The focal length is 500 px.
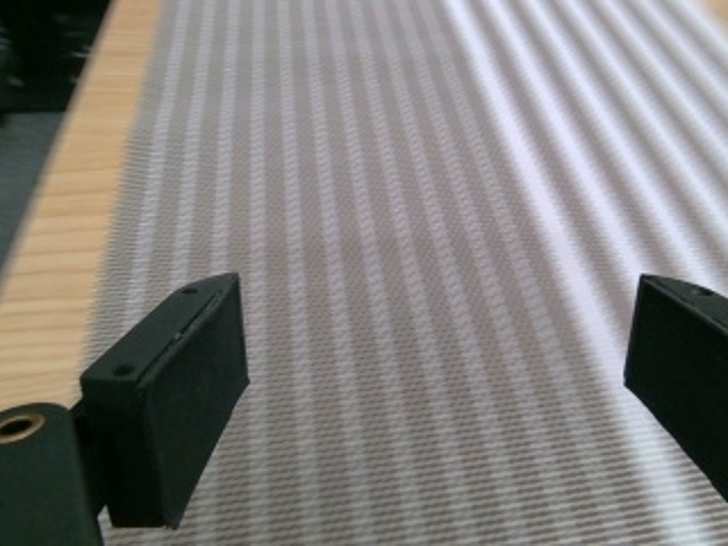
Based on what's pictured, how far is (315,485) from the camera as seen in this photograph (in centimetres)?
12.8

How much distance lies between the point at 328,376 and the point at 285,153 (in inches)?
3.77

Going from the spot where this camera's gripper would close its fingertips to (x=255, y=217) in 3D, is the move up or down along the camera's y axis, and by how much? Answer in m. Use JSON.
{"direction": "up", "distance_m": 0.027}

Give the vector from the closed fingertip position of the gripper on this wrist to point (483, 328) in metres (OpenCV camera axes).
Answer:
(0.021, 0.010, 0.041)

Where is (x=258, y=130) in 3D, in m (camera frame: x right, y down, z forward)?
(-0.043, -0.058, 0.205)

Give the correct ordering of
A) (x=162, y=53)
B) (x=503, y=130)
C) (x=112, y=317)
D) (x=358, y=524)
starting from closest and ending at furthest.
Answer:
(x=358, y=524) → (x=112, y=317) → (x=503, y=130) → (x=162, y=53)

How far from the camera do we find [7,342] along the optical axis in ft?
0.498

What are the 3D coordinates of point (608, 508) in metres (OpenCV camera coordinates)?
(0.063, 0.061, 0.124)

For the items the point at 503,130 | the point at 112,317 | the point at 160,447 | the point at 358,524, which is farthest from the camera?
the point at 503,130

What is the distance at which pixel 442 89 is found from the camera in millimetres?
223

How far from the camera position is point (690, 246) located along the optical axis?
0.172 metres

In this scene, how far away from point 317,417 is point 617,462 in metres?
0.083

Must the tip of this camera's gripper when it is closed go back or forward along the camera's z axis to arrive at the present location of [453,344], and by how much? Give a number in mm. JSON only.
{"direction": "forward", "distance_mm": 37}

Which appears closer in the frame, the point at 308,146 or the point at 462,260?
the point at 462,260

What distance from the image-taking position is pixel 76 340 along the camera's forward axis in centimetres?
15.2

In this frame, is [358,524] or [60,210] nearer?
[358,524]

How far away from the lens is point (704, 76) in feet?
0.763

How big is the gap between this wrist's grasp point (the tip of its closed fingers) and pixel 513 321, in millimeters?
53

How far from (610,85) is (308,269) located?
0.173 m

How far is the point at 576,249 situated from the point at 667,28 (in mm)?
176

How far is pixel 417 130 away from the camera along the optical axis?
0.676ft

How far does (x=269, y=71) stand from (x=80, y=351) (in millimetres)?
145

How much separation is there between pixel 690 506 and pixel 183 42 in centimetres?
26.9

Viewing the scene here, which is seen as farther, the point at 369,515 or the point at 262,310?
the point at 262,310

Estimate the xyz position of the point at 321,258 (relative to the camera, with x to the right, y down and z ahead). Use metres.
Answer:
(-0.014, -0.005, 0.169)

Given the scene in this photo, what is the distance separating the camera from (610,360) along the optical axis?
147mm

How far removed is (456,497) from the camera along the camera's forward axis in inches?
4.95
